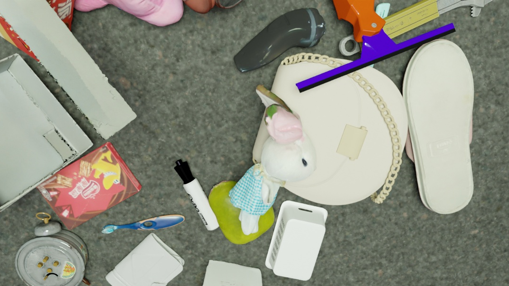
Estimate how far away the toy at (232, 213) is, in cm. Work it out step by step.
Endpoints: (212, 188), (269, 229)
Actual size ≈ 11.3 cm
Size in pixels = √((269 - 212)² + (229 - 188)²) = 70 px
Focal length ≈ 440 px
Depth = focal length × actual size / size in pixels = 440 × 11.3 / 70 = 71.0 cm
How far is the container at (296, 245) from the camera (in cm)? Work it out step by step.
Endpoints: (307, 204), (286, 277)
Actual size ≈ 12.6 cm
Size in pixels = √((307 - 286)² + (277 - 204)²) = 76 px
Depth = focal length × actual size / size in pixels = 440 × 12.6 / 76 = 72.9 cm
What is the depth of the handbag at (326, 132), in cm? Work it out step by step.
Endpoints: (339, 58), (339, 205)
Actual size ≈ 22.1 cm
Size in pixels = 205 - 58 = 147 px
Depth = focal length × actual size / size in pixels = 440 × 22.1 / 147 = 66.1 cm
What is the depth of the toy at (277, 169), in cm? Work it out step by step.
Endpoints: (282, 100), (247, 235)
Actual size ≈ 18.8 cm
Size in pixels = √((282 - 247)² + (235 - 100)²) = 139 px
Depth = focal length × actual size / size in pixels = 440 × 18.8 / 139 = 59.5 cm
